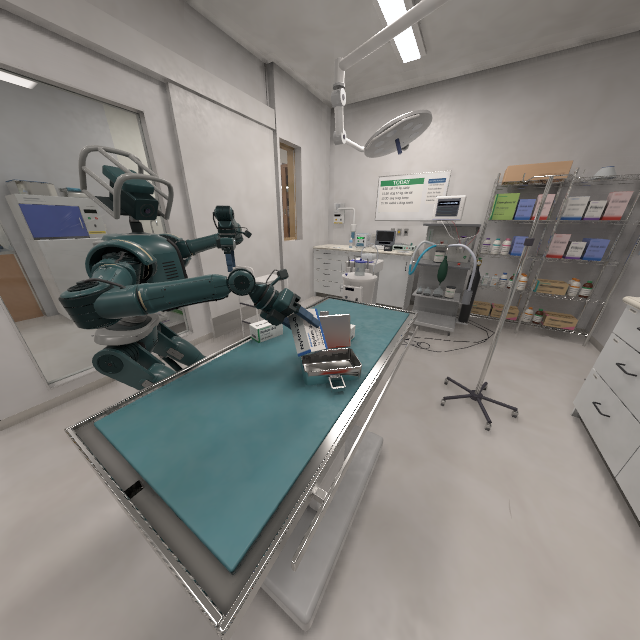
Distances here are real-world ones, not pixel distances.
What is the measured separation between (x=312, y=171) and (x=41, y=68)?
2.650 metres

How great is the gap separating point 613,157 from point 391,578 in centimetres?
394.1

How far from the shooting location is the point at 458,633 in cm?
75.3

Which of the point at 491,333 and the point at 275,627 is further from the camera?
the point at 491,333

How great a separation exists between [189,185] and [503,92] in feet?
11.251

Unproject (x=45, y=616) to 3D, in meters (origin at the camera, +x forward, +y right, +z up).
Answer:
(0.776, -0.921, -0.995)

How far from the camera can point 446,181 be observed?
3004mm

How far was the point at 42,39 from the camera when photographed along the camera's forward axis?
1283mm

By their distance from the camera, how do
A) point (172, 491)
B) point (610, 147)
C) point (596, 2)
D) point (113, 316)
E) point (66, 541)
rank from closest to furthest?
point (172, 491) < point (113, 316) < point (66, 541) < point (596, 2) < point (610, 147)

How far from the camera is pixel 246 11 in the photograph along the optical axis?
1.862m

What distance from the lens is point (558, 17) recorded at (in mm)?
1883

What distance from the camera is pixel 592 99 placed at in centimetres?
223.6

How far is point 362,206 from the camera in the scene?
3.662m

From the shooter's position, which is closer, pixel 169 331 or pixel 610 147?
pixel 169 331

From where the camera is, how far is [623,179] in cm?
223.9

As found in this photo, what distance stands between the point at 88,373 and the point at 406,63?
416.4 centimetres

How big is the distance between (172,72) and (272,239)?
160.4 cm

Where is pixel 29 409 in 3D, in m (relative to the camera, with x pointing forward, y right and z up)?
(1.535, -1.927, -0.594)

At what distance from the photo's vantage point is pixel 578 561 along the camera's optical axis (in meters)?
0.918

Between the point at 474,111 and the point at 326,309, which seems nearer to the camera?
the point at 326,309

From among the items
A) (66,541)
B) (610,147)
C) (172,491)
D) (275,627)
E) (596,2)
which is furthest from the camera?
(610,147)

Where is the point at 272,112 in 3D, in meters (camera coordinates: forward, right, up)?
(2.580, -0.530, 2.313)

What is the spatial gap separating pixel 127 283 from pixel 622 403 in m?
2.219
